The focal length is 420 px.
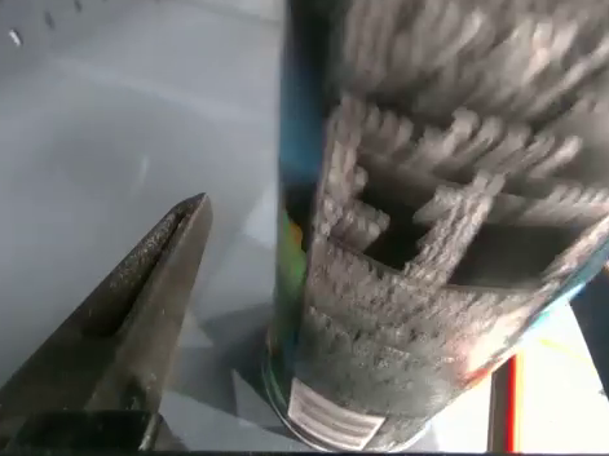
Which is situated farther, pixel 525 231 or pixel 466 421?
pixel 466 421

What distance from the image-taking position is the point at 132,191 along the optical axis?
0.221 metres

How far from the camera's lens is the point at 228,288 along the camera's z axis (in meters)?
0.206

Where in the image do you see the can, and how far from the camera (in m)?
(448, 255), 0.062 m

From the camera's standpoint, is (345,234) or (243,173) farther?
(243,173)

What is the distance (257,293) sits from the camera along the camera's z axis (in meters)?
0.208

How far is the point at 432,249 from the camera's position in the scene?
0.062 metres

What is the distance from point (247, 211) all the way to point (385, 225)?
172 mm

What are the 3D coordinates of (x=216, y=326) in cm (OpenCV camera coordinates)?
(-4.0, 4.5, 19.8)

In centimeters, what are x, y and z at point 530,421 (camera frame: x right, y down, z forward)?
(10.9, 9.4, 19.3)

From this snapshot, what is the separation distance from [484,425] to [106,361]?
0.178 metres

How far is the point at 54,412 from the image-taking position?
67mm

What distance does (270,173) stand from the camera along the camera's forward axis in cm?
24.3

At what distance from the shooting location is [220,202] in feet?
0.747

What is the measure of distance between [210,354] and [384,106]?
16.7cm

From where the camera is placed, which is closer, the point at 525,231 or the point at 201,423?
the point at 525,231

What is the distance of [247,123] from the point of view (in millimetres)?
260

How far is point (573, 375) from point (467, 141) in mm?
219
